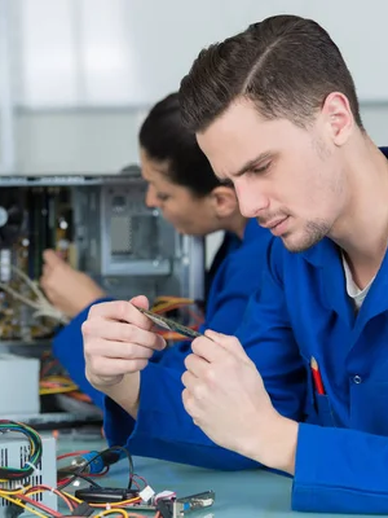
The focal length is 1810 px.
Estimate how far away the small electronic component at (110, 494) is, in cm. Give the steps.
Endpoints: (74, 494), (138, 494)
Physical span ≈ 8.6 cm
Apparent span = 138 - 74 = 64 px
Distance = focal length × physical span / apparent span = 1810 × 8.6 / 64 = 243.2 cm
